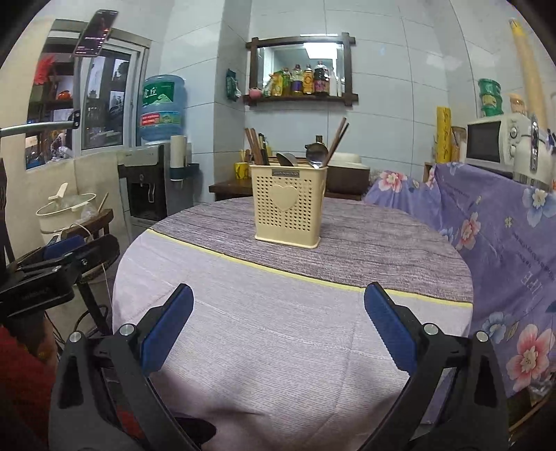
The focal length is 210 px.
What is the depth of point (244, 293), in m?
0.278
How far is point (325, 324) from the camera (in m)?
0.220
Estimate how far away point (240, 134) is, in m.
1.393
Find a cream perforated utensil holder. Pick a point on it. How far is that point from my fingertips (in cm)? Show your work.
Where the fingertips would meet: at (280, 282), depth ≈ 12.9 cm
Cream perforated utensil holder: at (288, 196), depth ≈ 39.1 cm
Ahead = object depth - fingertip depth = 39.1 - 12.9 = 26.2 cm
Right of the fingertips ≈ 1.7 cm
Down from the fingertips ≈ -8.7 cm
Distance = √(ahead² + right² + down²) = √(26.2² + 1.7² + (-8.7)²) = 27.7 cm
